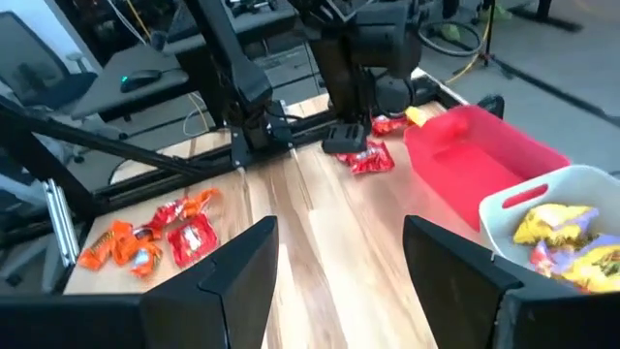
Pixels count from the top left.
If x increases rightward in the image, is the image x of the red candy packet at <373, 160> minus the image x of the yellow candy packet at <554, 223> positive or negative?
negative
If the yellow candy packet at <554, 223> must end up exactly halfway across the photo, which way does it travel, left or right?
left
Sweeping left in the camera image, does the gripper travel away from or toward the red candy packet at <373, 160>?
away from
With a gradient filter shading the upper part of the frame, which of the red candy packet at <373, 160> or the yellow candy packet at <554, 223> receives heavier shading?
the red candy packet
